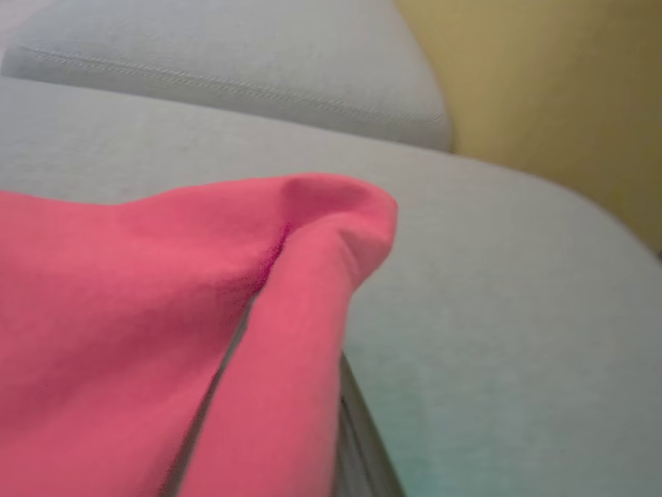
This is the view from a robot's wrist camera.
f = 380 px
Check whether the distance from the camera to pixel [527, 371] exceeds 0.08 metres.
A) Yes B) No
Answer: A)
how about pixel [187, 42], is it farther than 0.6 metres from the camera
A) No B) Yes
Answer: A)
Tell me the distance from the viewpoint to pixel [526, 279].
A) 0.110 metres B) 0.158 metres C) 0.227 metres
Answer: C)
